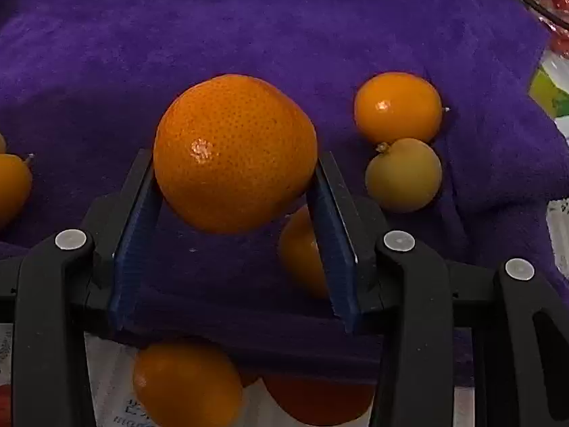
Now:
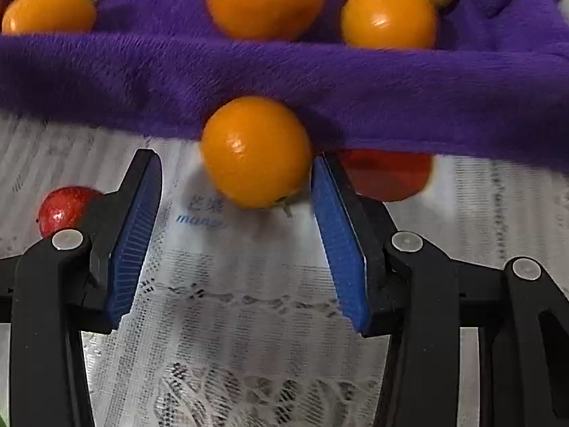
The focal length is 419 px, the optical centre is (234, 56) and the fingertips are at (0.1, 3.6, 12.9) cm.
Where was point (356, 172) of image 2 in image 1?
[293, 398]
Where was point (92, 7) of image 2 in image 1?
[29, 178]
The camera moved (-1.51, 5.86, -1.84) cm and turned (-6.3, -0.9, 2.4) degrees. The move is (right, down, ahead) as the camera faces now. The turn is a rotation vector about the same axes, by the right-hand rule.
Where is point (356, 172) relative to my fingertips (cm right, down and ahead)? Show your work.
Match in image 1: (293, 398)
Lens distortion: too large to triangulate
Estimated depth ≈ 12.9 cm
Right of the camera ≈ 4.0 cm
Down from the camera ≈ 3.8 cm
Offset = (right, down, depth) − fingertips = (4.0, 3.8, 12.9) − (0.1, 3.6, 12.9) = (3.9, 0.2, 0.0) cm
Would closing now pinch that exact spot? maybe
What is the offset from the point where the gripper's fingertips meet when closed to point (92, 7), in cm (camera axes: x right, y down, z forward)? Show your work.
Match in image 1: (29, 178)
Lens distortion: too large to triangulate
Estimated depth ≈ 17.3 cm
Right of the camera ≈ -6.1 cm
Down from the camera ≈ -2.2 cm
Offset = (right, down, depth) − fingertips = (-6.1, -2.2, 17.3) − (0.1, 3.6, 12.9) = (-6.2, -5.8, 4.4) cm
Would closing now pinch that exact spot? no
